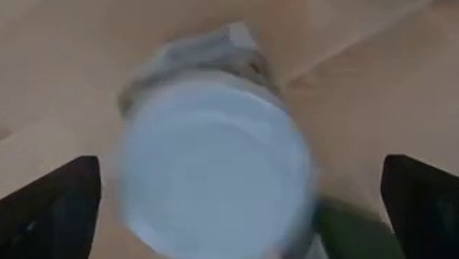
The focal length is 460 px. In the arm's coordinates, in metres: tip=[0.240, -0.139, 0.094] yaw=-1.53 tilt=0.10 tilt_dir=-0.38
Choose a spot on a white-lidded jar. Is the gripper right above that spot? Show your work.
White-lidded jar: at (212, 165)
Going straight down, the gripper lands at: (243, 175)
Offset right in the picture ≈ -0.008 m
Offset up in the picture ≈ 0.005 m
Picture right, in the arm's axes = (cos(yaw), sin(yaw)) = (cos(-1.53), sin(-1.53)) = (0.041, -0.999)
Picture up, in the arm's axes = (-sin(yaw), cos(yaw)) = (0.999, 0.041)
Move = offset right × picture right + offset up × picture up = -0.008 × (0.041, -0.999) + 0.005 × (0.999, 0.041) = (0.005, 0.008) m
Goal = tip + move = (0.240, -0.139) + (0.005, 0.008) = (0.245, -0.131) m
Length of the move = √(0.005² + 0.008²) = 0.009 m
Lined up (within 0.02 m)? 0.009 < 0.02, so yes
